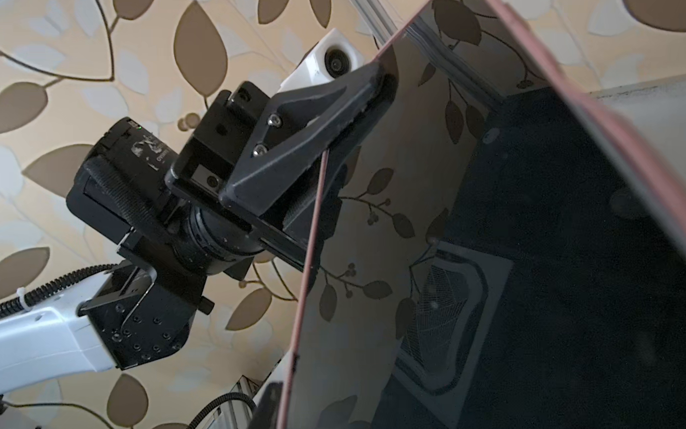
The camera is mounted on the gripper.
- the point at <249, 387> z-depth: 27 in
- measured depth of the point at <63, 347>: 9 in
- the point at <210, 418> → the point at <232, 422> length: 4 in
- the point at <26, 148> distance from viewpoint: 19 in
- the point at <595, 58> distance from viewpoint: 21 in
